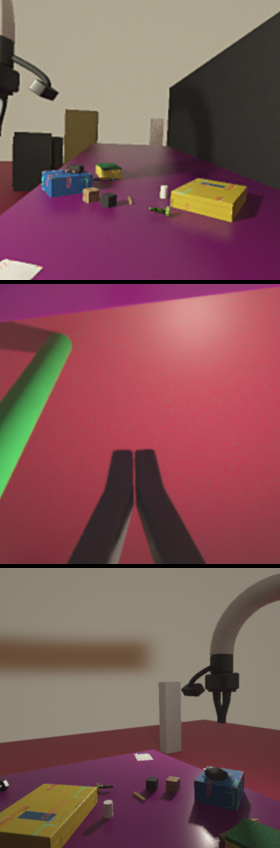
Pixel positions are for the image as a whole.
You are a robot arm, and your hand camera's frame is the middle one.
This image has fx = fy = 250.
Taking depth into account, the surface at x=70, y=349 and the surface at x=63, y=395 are 0.22 m apart.
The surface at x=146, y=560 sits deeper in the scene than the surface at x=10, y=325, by 1.13 m.
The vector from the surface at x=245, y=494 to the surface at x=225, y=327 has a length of 1.02 m.
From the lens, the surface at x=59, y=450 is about 1.24 m away.
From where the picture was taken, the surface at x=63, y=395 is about 1.05 m away.
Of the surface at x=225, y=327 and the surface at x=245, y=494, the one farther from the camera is the surface at x=245, y=494.
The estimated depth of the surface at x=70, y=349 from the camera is 0.90 m.
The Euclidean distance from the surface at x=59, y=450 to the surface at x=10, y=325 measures 0.62 m.
